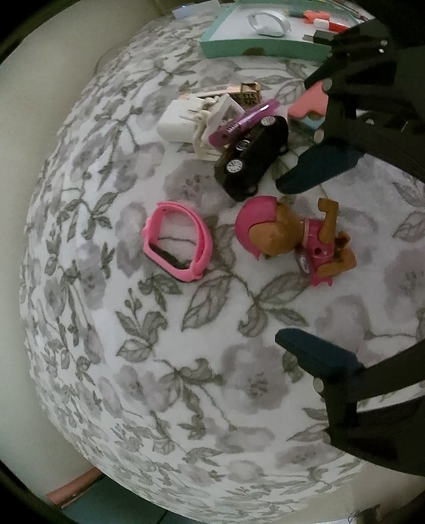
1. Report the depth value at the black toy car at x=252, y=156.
11.5 cm
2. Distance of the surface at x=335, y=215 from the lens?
10.1 cm
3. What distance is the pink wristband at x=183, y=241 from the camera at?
15.6 cm
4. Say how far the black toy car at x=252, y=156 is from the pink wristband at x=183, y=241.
8.2 cm
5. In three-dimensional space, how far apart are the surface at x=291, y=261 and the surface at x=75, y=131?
37.7 cm
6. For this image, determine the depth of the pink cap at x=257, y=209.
11.0 cm
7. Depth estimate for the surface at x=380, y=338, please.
11.4 cm
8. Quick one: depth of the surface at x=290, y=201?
13.6 cm
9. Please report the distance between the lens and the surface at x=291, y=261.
13.5 cm
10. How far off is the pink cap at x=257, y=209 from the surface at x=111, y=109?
27.2 cm
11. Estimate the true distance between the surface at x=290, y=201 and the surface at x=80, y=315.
25.2 cm
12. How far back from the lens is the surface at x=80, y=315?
19.1 cm
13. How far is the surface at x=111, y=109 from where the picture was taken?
18.9 cm
